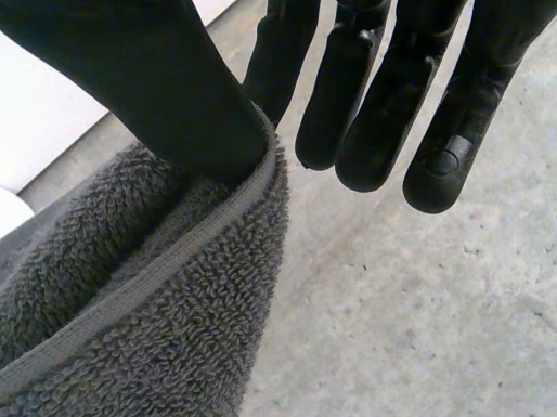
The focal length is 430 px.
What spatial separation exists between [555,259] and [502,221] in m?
0.096

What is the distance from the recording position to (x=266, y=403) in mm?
701

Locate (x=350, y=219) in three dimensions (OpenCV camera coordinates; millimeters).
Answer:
(129, 19, 758)

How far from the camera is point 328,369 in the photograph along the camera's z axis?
0.691 meters

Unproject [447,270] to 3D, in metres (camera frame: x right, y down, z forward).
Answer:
(0.276, 0.101, 0.687)

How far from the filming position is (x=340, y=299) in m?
0.720

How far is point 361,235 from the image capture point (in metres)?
0.744

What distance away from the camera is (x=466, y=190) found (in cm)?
71.6

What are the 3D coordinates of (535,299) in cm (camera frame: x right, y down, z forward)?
(39.7, 14.1, 63.7)

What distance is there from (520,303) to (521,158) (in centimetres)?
24.6

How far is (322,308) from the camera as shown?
72.4 centimetres

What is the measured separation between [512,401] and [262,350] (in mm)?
390

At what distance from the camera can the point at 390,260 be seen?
0.717 m

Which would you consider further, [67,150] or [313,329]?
[67,150]

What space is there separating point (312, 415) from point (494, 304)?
33.5 cm

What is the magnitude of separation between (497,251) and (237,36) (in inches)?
27.74

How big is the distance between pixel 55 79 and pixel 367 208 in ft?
2.138

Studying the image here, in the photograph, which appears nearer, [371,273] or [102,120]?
[371,273]

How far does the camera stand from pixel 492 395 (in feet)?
2.019

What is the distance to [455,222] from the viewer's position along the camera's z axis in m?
0.706
